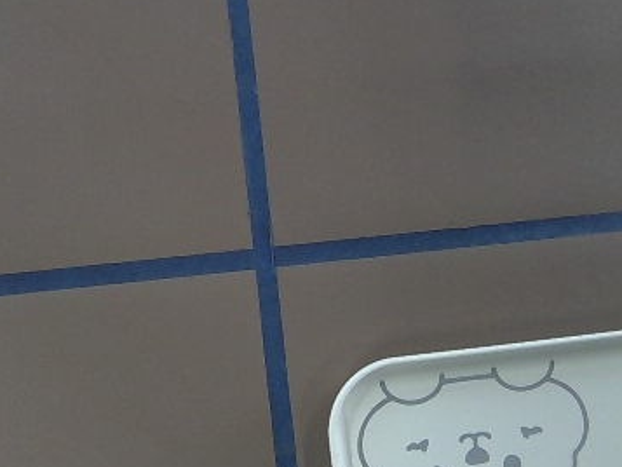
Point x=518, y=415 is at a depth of 39 centimetres.
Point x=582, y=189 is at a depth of 41 centimetres.
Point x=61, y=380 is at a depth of 37 centimetres.
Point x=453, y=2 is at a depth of 41 centimetres.
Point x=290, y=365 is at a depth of 38 centimetres.
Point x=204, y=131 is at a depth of 39 centimetres.
